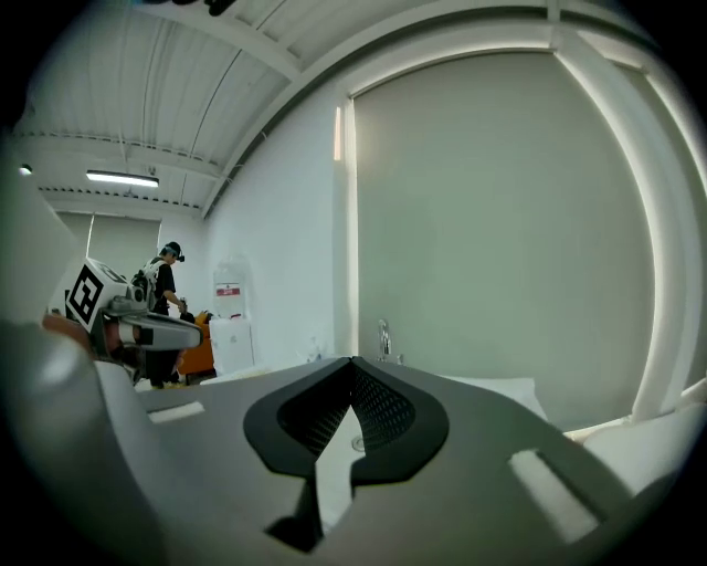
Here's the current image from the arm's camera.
> Can you measure point (x=219, y=154) to point (x=215, y=241) in m? Reply in plain English.
Point (x=219, y=154) and point (x=215, y=241) sit about 1.275m from each other.
> Estimate the camera's range to point (x=215, y=241). Give it in m. Reply in plain English.
In this image, the depth of point (x=215, y=241) is roughly 2.100m.
> Point (x=474, y=261) or point (x=411, y=362), which one's closer? Reply in plain English.
From the camera's viewpoint, the closer of point (x=411, y=362) and point (x=474, y=261) is point (x=474, y=261).
> Quick one: depth of point (x=473, y=166) in m? Reply in plain English.
Along the camera's viewing axis, point (x=473, y=166) is 0.537m out.
> Point (x=420, y=348) and point (x=478, y=257): distance in m? Reply in plain English.
Between point (x=420, y=348) and point (x=478, y=257), the distance is 0.442m.
